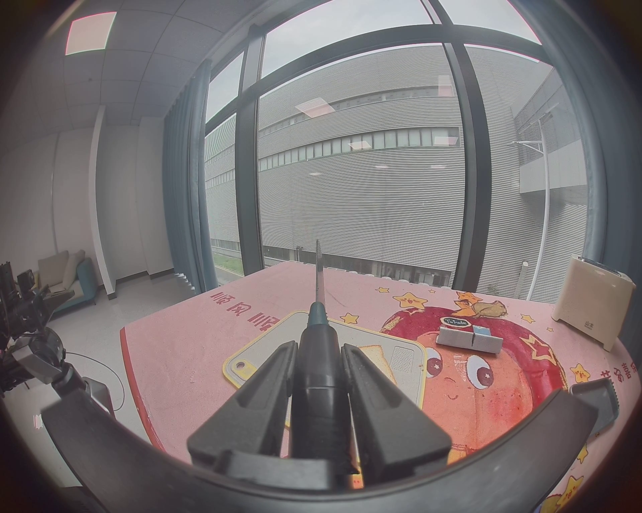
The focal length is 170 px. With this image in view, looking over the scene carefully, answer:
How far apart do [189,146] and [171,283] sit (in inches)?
81.49

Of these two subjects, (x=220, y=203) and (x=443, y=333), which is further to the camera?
(x=220, y=203)

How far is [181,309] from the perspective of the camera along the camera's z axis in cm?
34.8

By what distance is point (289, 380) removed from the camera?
0.214 ft

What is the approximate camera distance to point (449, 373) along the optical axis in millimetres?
183

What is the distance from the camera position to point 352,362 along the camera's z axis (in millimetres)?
71

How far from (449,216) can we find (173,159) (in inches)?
108.85

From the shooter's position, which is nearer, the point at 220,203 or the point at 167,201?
the point at 220,203

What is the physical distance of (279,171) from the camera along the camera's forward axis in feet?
3.796

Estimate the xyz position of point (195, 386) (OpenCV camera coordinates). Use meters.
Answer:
(-0.168, 0.175, 0.170)

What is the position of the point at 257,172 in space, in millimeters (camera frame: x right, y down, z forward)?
(-508, -686, 1275)

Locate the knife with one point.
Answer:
(317,294)

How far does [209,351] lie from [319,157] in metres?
1.073

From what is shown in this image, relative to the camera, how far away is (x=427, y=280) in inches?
32.29

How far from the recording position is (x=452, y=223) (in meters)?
0.699

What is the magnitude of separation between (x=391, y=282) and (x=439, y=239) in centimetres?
47.6

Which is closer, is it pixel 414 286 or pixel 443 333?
pixel 443 333

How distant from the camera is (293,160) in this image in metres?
1.071
